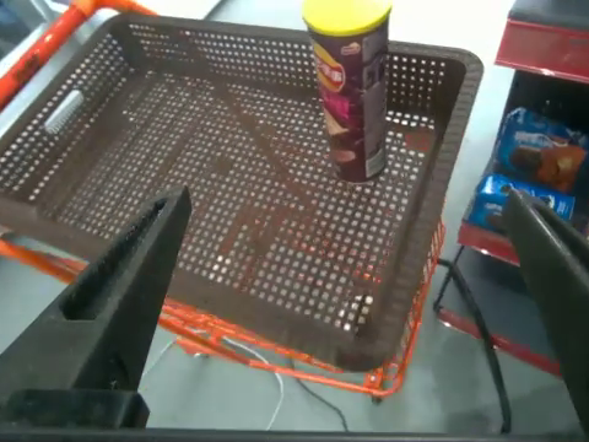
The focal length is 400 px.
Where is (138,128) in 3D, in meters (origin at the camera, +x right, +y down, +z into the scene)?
(-0.222, -0.131, 0.581)

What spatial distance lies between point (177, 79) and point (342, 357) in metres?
0.477

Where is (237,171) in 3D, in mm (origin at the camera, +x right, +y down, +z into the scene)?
(-73, -63, 520)

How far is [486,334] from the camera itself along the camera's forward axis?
1026 millimetres

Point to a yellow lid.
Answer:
[346, 15]

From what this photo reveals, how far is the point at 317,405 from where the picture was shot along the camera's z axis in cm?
106.7

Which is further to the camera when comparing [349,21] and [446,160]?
[446,160]

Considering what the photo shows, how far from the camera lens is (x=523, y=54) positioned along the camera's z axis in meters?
0.372

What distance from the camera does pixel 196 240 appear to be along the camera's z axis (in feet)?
1.596

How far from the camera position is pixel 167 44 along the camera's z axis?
0.587m

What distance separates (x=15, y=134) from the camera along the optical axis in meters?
0.517

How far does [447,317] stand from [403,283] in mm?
849

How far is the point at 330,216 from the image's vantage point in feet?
1.526

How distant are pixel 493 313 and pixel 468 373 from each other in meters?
0.174

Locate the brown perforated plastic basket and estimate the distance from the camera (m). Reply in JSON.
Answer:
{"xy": [68, 172], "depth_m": 0.559}

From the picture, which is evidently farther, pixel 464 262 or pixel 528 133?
pixel 464 262

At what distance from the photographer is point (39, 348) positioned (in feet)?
0.236

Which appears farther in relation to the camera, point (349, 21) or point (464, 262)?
point (464, 262)

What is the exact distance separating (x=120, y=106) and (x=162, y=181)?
161 millimetres
